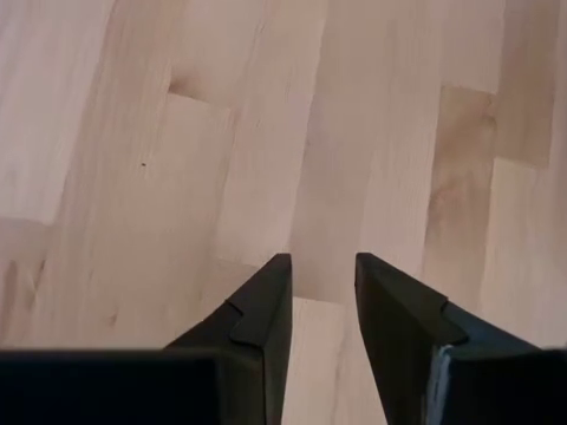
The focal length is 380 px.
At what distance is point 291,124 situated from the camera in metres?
0.259

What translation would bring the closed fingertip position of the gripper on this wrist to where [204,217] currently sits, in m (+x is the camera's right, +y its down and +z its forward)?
(-0.061, -0.015, 0.133)

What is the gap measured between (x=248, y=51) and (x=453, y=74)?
0.153 metres

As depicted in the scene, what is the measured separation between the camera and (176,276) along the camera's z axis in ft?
0.772

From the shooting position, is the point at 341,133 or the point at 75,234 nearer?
the point at 75,234

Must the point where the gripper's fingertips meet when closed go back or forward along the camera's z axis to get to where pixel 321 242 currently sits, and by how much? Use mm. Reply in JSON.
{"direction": "forward", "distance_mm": 143}

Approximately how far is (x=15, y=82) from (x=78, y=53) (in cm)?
4.1

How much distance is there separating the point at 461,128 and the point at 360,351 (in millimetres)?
175

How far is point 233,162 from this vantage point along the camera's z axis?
9.83 inches

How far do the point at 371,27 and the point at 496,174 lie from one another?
0.142m

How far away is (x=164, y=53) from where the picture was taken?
25.2 cm

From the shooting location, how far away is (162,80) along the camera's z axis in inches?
9.82

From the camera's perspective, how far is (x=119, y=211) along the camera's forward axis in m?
0.235

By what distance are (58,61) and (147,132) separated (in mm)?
71

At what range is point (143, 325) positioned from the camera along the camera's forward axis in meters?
0.229

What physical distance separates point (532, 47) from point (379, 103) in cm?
14.1

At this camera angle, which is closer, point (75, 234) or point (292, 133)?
point (75, 234)

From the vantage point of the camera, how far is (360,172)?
0.862 feet

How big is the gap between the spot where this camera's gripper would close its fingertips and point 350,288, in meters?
0.149

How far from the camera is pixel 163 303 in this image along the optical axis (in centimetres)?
23.2

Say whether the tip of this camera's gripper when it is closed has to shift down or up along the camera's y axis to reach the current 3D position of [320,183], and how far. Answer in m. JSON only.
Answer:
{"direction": "up", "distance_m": 0.038}

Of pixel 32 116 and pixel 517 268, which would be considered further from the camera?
pixel 517 268

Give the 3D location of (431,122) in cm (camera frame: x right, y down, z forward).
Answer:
(10.8, -6.6, 27.6)

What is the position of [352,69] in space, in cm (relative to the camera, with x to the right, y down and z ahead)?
(4.9, -10.2, 27.2)

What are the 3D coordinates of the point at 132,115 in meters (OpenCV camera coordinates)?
(-0.096, -0.062, 0.244)
